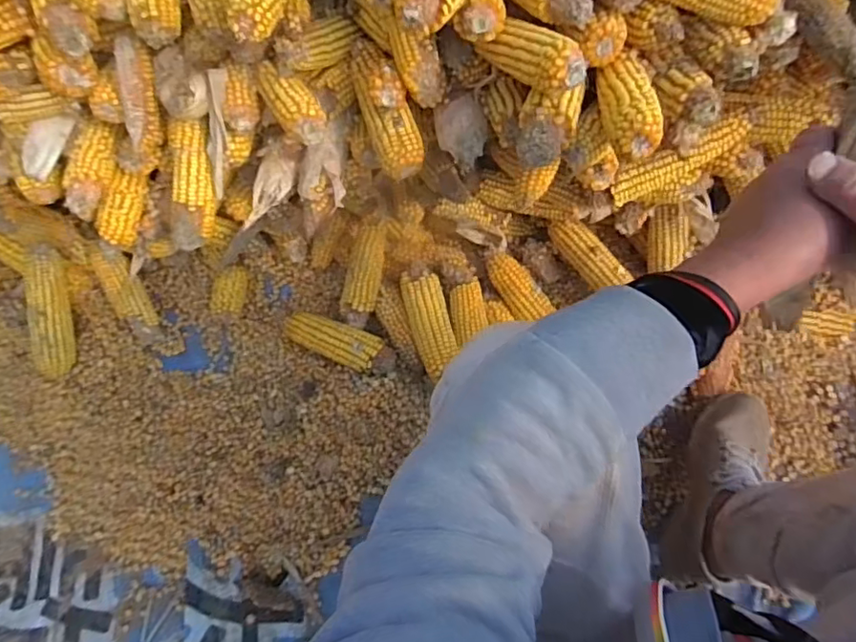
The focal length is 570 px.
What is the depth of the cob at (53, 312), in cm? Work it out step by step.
Endpoints: (41, 246), (56, 378)
Real size ≈ 18.1 cm
Size in the image = √((56 - 41)² + (378 - 246)²) = 133 px
Depth = focal length · real size / size in the image = 570 · 18.1 / 133 = 77.6 cm
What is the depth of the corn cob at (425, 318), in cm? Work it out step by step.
Endpoints: (406, 271), (436, 381)
Real size ≈ 15.7 cm
Size in the image = √((436 - 406)² + (381 - 271)²) = 114 px
Depth = focal length · real size / size in the image = 570 · 15.7 / 114 = 78.5 cm
